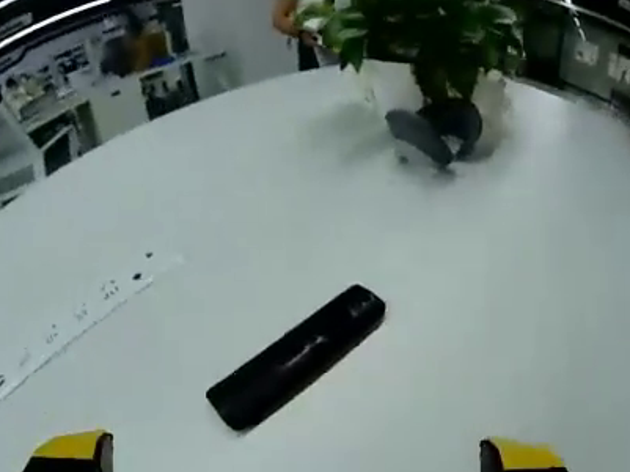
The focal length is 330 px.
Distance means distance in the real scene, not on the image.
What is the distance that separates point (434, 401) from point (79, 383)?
0.975 ft

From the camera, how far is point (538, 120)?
704mm

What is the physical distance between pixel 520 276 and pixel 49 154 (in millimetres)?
1897

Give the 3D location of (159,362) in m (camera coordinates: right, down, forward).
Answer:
(-0.129, 0.102, 0.239)

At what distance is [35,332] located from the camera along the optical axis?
0.259 m

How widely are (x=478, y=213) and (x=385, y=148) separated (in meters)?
0.202

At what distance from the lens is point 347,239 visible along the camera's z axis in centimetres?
34.6

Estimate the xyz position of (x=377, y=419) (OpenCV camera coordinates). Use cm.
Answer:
(4.4, 12.3, 19.9)

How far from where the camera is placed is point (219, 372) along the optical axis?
9.14 inches

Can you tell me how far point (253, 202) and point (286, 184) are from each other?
0.180 feet

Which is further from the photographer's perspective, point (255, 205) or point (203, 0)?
point (203, 0)

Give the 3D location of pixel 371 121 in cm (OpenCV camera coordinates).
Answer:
(11.1, -22.5, 62.1)

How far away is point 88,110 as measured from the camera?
1787 mm

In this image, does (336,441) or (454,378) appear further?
(454,378)

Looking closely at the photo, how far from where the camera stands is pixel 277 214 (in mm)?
388

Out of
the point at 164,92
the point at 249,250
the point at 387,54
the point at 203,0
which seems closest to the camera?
the point at 249,250

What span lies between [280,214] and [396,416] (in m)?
0.258

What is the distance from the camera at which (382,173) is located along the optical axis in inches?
17.86

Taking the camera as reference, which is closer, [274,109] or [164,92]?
[274,109]

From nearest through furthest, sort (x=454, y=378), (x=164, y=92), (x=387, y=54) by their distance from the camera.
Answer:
1. (x=454, y=378)
2. (x=387, y=54)
3. (x=164, y=92)

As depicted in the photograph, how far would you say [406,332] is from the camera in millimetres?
253

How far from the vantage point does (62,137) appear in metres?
1.355

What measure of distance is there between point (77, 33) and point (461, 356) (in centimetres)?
475.3
